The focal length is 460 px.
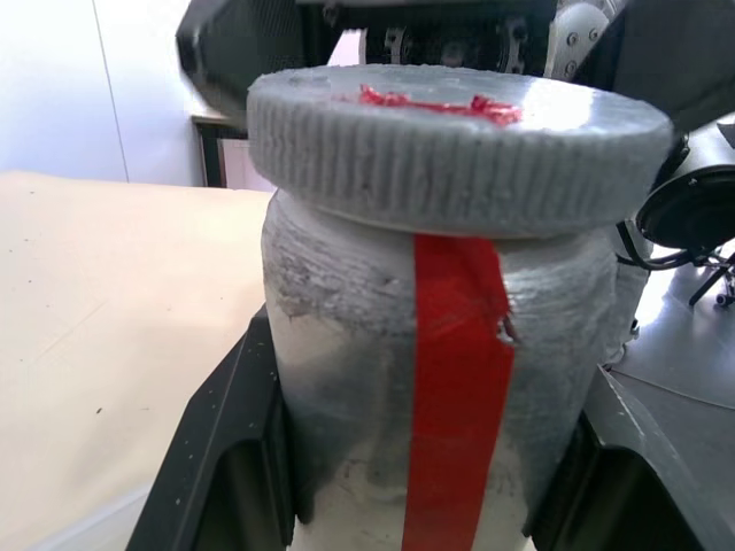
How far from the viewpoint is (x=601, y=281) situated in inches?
2.37

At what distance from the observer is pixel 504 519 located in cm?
6.3

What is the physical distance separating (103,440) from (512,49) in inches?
10.65

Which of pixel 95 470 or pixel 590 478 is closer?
pixel 590 478

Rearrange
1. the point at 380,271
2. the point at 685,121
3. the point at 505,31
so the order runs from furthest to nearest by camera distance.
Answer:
the point at 505,31, the point at 685,121, the point at 380,271

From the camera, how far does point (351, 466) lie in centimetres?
6.0

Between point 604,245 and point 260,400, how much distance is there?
0.168 ft

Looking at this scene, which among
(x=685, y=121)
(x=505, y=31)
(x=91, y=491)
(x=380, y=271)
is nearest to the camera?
(x=380, y=271)

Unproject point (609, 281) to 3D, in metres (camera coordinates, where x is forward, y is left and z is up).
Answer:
(0.061, -0.033, -0.001)

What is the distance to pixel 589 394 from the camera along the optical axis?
64 millimetres

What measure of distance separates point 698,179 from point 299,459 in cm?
29.6

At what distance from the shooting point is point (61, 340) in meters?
0.33

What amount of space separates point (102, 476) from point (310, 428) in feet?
0.73

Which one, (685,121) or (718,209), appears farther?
(718,209)

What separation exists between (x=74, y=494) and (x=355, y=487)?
225mm

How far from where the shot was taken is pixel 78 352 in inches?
12.44

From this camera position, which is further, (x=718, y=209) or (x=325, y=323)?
(x=718, y=209)

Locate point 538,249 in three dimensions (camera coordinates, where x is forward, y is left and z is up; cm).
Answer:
(5.7, -2.1, 0.3)

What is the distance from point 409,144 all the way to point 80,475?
0.26m

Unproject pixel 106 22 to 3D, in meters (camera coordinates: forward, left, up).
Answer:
(0.851, 0.497, 0.486)

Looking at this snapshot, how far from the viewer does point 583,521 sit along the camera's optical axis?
0.06 m

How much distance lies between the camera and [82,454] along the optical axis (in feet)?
0.79

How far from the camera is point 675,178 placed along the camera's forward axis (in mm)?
267
